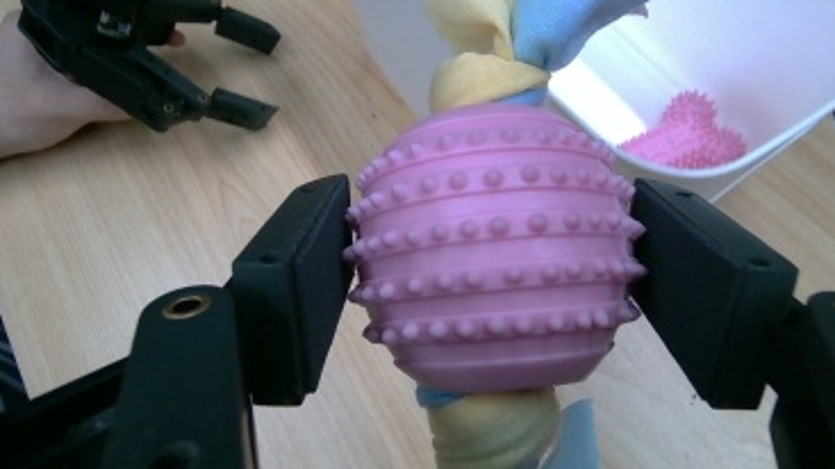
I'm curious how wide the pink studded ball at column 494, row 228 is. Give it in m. 0.05 meters
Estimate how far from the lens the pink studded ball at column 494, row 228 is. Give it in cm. 8 centimeters
